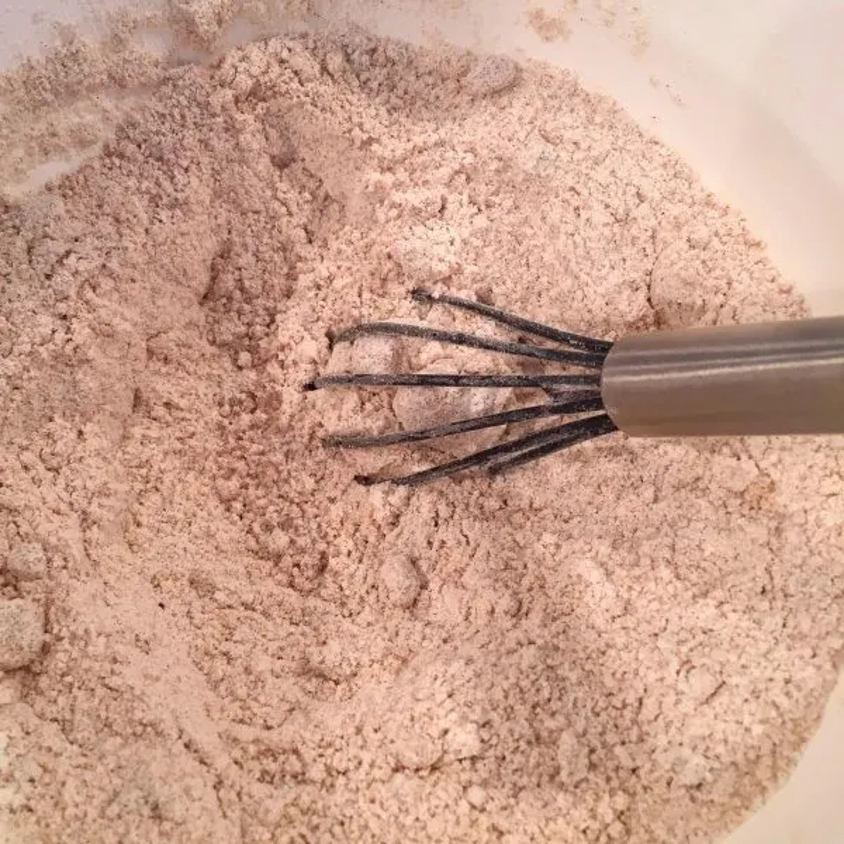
[request] What is the Euclidean distance between the whisk wire seen at (x=457, y=381) and the whisk head seen at (x=508, y=450)?
[reply] 2 cm
